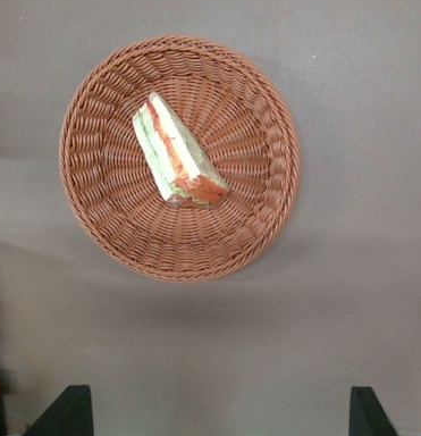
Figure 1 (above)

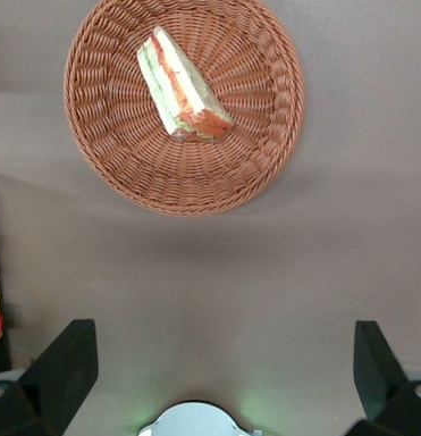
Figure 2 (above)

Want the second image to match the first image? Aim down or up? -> up
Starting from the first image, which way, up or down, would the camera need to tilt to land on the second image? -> down
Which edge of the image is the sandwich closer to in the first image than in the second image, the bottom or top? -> bottom
